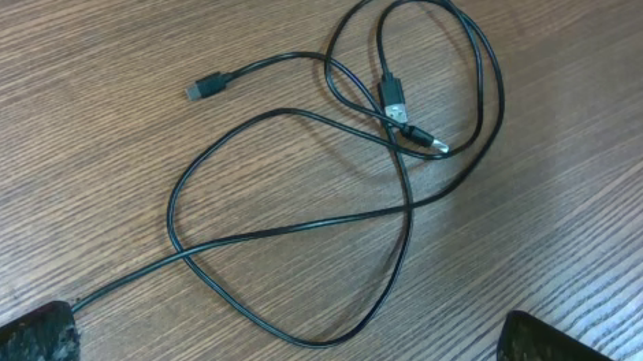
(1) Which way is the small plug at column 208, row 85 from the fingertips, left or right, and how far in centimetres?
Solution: Left: 4.9 centimeters
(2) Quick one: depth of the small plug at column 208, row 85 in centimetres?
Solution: 25.6 centimeters
